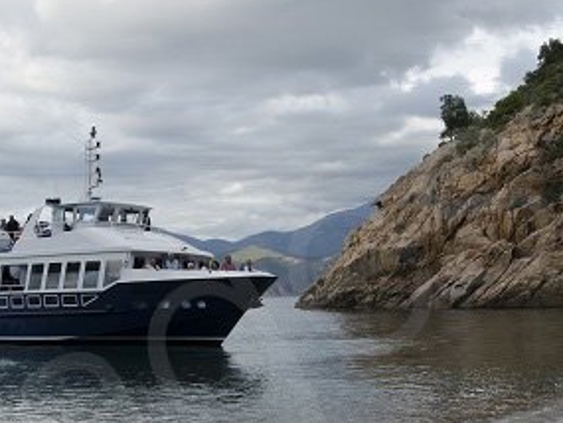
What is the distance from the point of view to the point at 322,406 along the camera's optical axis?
894 inches

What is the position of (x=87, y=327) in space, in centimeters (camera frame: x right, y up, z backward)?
(-953, -571, -4122)

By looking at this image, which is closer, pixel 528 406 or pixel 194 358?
pixel 528 406

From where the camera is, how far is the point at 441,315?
67224mm

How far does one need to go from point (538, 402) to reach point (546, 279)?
52.0 m

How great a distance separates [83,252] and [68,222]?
3131 mm

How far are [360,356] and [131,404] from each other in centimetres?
1495

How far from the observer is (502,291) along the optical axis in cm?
7215

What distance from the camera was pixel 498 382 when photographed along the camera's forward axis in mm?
25265

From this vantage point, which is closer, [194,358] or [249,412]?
[249,412]

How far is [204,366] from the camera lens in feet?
113

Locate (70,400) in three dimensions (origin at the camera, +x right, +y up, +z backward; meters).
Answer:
(-6.48, -5.78, -25.47)

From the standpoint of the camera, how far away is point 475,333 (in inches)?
1795

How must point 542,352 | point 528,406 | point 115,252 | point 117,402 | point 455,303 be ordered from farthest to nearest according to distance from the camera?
point 455,303, point 115,252, point 542,352, point 117,402, point 528,406

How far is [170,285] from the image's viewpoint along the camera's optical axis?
39111mm

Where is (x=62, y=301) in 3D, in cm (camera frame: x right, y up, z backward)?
(-1097, -452, -4202)

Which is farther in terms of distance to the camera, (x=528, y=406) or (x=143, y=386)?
(x=143, y=386)

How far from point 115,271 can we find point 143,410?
18059 mm

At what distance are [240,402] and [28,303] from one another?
22822 millimetres

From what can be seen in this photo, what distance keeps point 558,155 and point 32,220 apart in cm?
5261

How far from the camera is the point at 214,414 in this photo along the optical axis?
2195 cm

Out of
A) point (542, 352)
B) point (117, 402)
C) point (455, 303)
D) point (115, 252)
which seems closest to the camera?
point (117, 402)

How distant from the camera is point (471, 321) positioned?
56.4 metres
